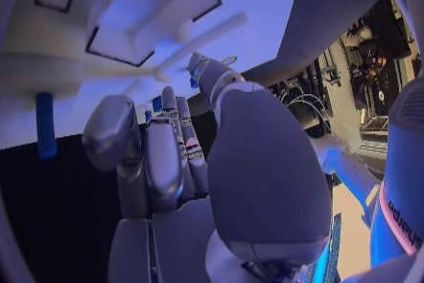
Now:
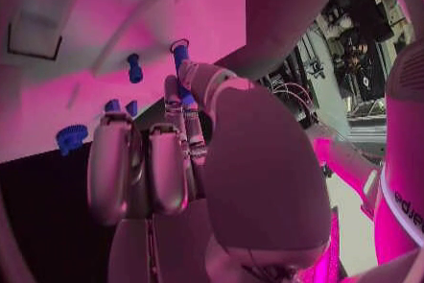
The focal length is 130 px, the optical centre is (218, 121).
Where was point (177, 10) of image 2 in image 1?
[236, 37]
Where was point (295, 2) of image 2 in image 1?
[321, 30]
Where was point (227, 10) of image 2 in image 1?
[269, 37]
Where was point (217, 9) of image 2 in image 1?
[262, 37]
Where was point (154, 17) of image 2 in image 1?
[219, 41]
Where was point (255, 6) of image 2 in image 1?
[290, 34]
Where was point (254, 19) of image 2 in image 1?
[286, 42]
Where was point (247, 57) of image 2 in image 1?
[274, 67]
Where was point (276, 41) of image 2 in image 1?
[300, 56]
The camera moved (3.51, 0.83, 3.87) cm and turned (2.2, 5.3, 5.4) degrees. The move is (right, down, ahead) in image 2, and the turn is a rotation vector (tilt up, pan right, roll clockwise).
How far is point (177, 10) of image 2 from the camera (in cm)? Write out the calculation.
Same point in image 1: (236, 37)
Lens distortion: too large to triangulate
Depth by eye ≈ 9.1 cm
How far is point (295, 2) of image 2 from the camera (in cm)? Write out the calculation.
Same point in image 1: (321, 30)
Lens distortion: too large to triangulate
Depth by eye ≈ 14.6 cm
